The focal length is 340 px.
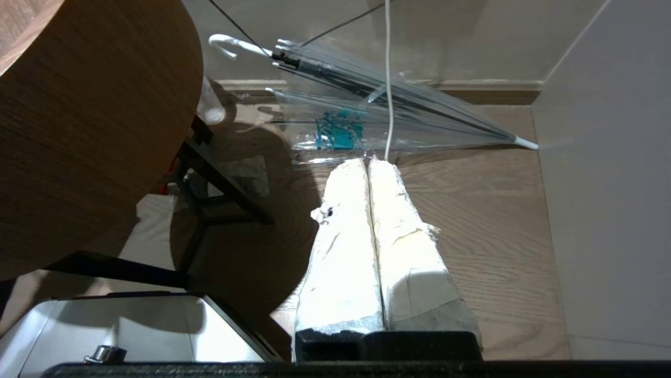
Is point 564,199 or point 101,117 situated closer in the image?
point 101,117

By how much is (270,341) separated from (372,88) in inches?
22.21

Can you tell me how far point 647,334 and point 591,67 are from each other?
1.477 feet

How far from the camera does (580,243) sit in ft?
2.09

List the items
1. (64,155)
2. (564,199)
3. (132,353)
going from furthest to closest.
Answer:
1. (564,199)
2. (132,353)
3. (64,155)

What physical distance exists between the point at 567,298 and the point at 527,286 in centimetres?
7.5

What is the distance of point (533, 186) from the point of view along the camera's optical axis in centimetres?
77.5

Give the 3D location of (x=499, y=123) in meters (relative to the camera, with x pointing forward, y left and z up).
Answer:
(0.836, -0.408, 0.169)

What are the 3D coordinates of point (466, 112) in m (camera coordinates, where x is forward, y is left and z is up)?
(0.740, -0.288, 0.173)

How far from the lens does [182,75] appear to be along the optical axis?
33.0 cm

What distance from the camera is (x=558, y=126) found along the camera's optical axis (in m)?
0.71

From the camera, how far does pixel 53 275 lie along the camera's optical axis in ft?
2.52

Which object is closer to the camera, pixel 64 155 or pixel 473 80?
pixel 64 155

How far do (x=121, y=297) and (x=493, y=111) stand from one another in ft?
2.86

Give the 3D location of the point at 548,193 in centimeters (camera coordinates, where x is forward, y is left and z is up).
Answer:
(75.6, -48.1, -0.7)

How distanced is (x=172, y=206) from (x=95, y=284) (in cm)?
23.5

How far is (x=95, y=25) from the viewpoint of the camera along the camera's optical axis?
0.23 meters

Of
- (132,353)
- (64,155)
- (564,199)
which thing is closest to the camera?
(64,155)

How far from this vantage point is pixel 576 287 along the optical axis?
649 millimetres

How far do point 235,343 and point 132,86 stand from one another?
352 mm

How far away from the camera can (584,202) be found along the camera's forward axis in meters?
0.62

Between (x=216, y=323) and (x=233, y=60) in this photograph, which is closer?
(x=216, y=323)

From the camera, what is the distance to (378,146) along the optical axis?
74.1cm
